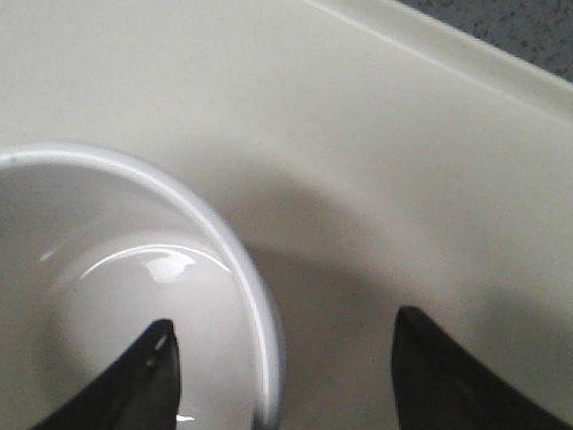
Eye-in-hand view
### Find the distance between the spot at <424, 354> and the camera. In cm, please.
9.4

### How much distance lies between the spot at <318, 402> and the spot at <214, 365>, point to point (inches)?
1.4

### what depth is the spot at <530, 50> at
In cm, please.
20.3

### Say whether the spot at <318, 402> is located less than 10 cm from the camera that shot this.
No.

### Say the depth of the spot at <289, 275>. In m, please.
0.190

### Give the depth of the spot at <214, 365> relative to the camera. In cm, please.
18.6

